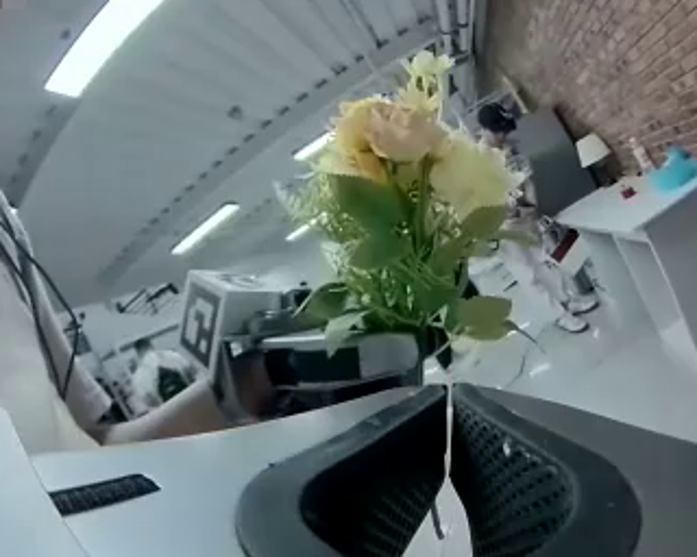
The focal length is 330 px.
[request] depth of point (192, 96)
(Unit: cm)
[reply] 238.2cm
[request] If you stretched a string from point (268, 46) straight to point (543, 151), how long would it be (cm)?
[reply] 222.9cm
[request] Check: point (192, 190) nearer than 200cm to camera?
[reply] no
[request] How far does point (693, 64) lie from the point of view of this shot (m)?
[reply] 0.578m
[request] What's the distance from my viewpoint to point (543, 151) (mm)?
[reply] 1962mm
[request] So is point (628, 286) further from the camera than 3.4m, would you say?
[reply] no
